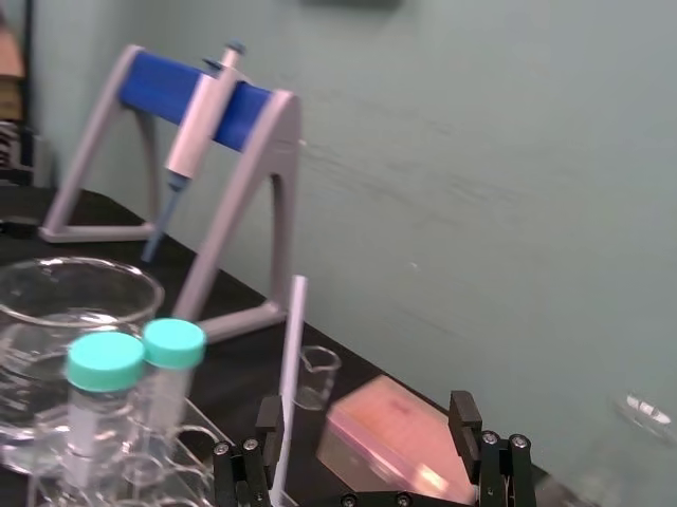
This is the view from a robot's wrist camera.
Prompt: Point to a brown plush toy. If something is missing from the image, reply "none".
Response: none

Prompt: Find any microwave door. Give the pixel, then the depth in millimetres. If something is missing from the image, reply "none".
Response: none

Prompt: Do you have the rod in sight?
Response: yes

